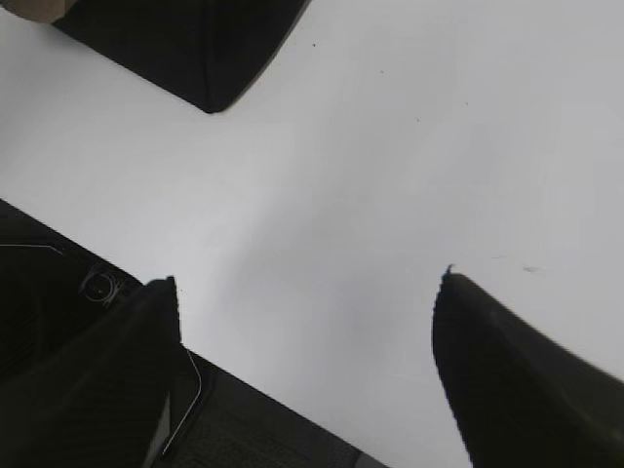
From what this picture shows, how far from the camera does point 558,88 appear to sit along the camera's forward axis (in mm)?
384

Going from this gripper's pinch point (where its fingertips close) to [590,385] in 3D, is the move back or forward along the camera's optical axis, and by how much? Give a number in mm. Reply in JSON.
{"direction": "back", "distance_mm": 48}

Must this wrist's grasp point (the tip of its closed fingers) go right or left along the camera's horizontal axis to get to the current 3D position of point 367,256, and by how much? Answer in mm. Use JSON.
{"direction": "right", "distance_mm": 42}

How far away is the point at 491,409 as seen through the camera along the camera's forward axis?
9.2cm

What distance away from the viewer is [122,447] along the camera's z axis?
8.8 centimetres

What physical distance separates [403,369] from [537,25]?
291mm

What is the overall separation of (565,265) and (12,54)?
1.465 feet

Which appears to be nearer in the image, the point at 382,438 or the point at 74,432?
the point at 74,432

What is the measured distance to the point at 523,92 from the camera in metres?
0.382

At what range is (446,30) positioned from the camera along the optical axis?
380 millimetres

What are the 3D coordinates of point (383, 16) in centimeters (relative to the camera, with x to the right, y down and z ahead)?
(5.4, -15.7, 37.7)

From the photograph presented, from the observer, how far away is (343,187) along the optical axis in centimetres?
36.7

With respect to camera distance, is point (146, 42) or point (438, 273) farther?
point (438, 273)

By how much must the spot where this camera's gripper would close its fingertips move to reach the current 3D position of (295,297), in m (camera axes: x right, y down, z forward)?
(-0.013, 0.036, 0.238)

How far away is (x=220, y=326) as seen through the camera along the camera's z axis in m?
0.354

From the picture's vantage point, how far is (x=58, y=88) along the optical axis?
0.355 meters

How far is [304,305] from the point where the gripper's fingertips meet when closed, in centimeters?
24.2

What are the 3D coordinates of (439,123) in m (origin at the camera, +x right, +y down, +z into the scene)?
(0.098, -0.073, 0.375)

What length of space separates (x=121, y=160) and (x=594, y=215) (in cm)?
36.6

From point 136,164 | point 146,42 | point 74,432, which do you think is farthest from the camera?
point 136,164

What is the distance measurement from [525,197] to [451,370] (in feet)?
0.991

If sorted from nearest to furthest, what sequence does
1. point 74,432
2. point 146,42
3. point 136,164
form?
point 74,432, point 146,42, point 136,164

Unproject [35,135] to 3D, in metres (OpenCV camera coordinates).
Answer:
(-0.203, -0.059, 0.351)

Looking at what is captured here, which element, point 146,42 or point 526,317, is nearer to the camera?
point 146,42

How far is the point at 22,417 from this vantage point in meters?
0.066

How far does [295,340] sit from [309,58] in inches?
8.47

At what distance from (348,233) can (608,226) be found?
20.7cm
